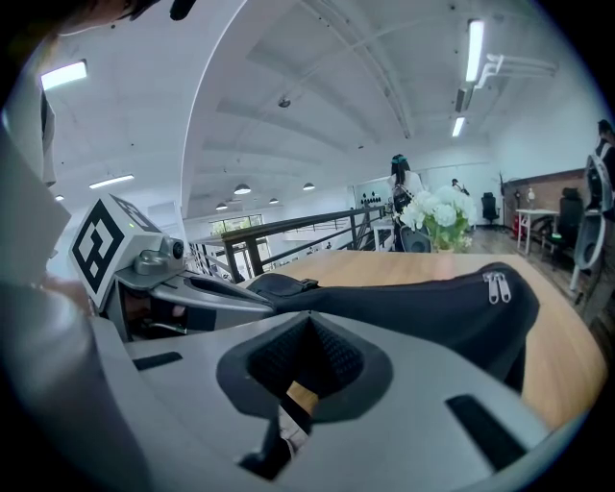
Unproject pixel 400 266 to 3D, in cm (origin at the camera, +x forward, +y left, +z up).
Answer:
(55.1, -38.5, -10.3)

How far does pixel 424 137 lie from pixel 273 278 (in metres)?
6.310

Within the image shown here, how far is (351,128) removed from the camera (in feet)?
11.906

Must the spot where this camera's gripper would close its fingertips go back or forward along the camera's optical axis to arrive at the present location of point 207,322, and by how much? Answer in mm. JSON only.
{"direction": "back", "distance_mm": 22}

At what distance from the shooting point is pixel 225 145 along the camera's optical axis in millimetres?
3293

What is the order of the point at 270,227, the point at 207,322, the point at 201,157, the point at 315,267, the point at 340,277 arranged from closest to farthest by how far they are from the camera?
the point at 207,322
the point at 340,277
the point at 315,267
the point at 270,227
the point at 201,157

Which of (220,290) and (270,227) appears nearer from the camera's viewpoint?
(220,290)

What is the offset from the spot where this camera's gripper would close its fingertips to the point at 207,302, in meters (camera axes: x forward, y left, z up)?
(-0.017, 0.068, 0.009)

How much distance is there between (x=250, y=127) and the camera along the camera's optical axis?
2945 mm

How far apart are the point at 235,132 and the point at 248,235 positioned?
382.0 centimetres

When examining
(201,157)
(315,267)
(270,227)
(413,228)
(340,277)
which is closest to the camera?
(413,228)

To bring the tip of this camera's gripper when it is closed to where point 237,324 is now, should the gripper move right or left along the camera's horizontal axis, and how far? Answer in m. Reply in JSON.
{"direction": "left", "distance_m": 0.050}

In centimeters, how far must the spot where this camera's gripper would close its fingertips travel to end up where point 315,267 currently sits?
63.7

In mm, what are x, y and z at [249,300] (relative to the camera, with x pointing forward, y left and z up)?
(120, 54, -52)

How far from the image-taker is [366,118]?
3.157m

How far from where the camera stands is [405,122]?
2.957 meters

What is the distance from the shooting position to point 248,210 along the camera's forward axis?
20.680 ft

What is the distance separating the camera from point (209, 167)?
390.8cm

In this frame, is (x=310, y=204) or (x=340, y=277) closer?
(x=340, y=277)

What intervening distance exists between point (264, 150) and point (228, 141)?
4.000ft

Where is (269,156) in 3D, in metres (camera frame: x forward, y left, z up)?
(4.399, 1.342, 2.919)

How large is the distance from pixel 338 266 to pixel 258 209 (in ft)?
21.218

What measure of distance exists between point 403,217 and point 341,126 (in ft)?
15.284

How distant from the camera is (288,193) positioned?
249.65 inches

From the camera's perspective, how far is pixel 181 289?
90 millimetres

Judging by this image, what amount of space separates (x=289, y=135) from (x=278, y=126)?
0.538 metres
